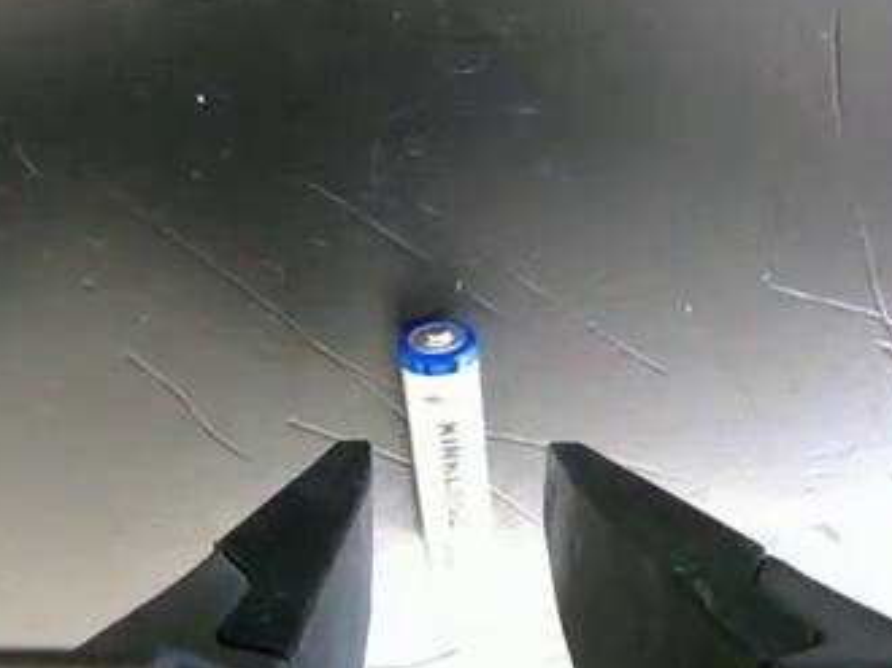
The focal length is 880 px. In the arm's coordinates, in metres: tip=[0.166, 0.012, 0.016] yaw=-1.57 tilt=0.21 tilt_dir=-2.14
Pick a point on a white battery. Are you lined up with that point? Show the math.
White battery: pixel (439, 420)
Spot straight below the gripper: (436, 437)
Offset right in the image: about 0.001 m
Offset up in the image: about 0.003 m
Image right, in the arm's axes = (cos(yaw), sin(yaw)) = (cos(-1.57), sin(-1.57)) = (0.001, -1.000)
Image up, in the arm's axes = (-sin(yaw), cos(yaw)) = (1.000, 0.001)
Move = offset right * image right + offset up * image up = 0.001 * (0.001, -1.000) + 0.003 * (1.000, 0.001) = (0.003, -0.001) m
Goal = tip + move = (0.166, 0.012) + (0.003, -0.001) = (0.169, 0.011) m
Distance to move = sqrt(0.003^2 + (-0.001)^2) = 0.003 m
Lined up (within 0.02 m)? 0.003 < 0.02, so yes
